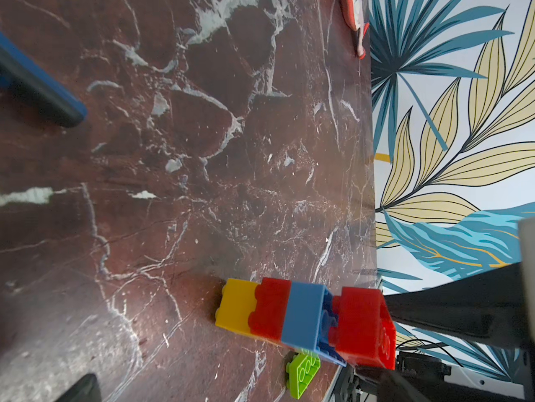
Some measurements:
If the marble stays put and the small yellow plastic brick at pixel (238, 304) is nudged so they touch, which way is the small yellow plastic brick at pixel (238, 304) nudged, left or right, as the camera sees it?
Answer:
left
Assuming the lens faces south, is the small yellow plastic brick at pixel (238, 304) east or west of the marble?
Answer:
west
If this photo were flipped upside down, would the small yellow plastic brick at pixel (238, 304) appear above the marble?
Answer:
yes
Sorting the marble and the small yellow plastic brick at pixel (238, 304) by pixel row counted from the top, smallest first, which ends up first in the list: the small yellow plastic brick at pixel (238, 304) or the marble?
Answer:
the marble
